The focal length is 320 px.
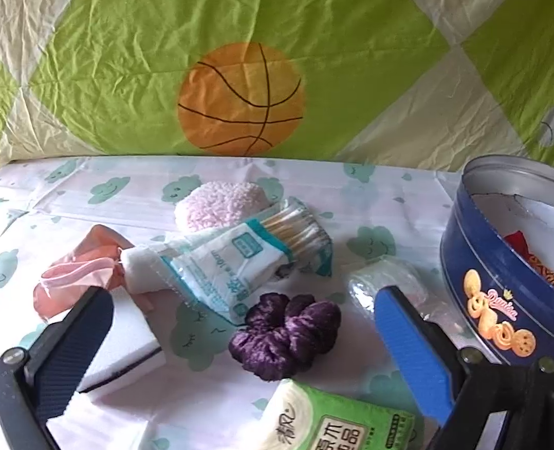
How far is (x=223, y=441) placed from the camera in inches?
5.19

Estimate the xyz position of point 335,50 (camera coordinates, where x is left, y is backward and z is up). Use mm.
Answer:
(-66, -289, 180)

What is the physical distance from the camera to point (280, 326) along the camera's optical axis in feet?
0.57

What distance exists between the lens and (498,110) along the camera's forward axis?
1.083 feet

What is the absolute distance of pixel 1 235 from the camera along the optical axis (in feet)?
0.82

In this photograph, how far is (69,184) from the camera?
349 millimetres

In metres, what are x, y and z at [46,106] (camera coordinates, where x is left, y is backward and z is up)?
(0.320, -0.329, 0.163)

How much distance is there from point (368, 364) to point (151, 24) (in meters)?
0.37

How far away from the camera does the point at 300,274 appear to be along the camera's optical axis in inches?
9.34

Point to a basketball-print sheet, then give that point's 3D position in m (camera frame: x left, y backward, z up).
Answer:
(251, 1), at (0.020, -0.256, 0.222)

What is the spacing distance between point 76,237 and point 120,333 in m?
0.16

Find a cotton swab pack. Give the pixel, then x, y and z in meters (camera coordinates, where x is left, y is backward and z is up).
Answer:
(251, 259), at (0.015, -0.193, -0.021)

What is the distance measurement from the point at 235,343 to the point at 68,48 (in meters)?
0.38

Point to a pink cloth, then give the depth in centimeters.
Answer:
(81, 274), 17.4 centimeters

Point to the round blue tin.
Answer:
(523, 309)

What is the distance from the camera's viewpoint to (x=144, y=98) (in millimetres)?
327

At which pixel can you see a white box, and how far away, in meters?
[128,341], 0.149 meters

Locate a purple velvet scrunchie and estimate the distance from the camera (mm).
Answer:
(286,334), 162 mm

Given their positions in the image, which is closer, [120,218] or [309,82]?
[120,218]

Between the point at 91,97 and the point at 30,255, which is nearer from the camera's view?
the point at 30,255

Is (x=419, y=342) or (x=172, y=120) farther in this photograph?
(x=172, y=120)

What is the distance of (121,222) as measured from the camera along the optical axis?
0.934 ft

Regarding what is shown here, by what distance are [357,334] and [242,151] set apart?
0.27 meters
